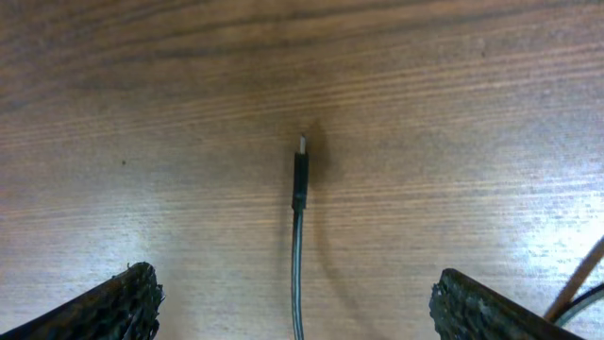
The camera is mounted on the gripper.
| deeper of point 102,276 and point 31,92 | Point 102,276 |
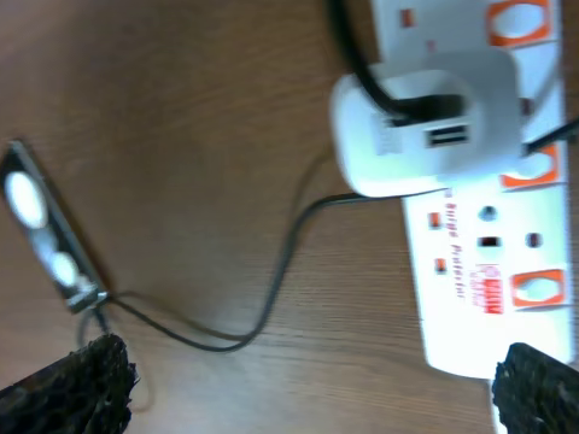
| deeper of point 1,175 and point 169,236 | Point 1,175 |
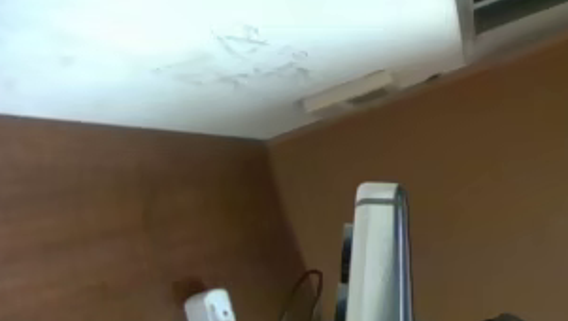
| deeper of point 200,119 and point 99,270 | Point 200,119 |
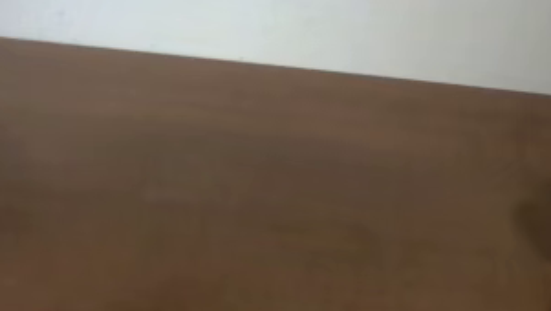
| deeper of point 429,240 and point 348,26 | Point 348,26 |
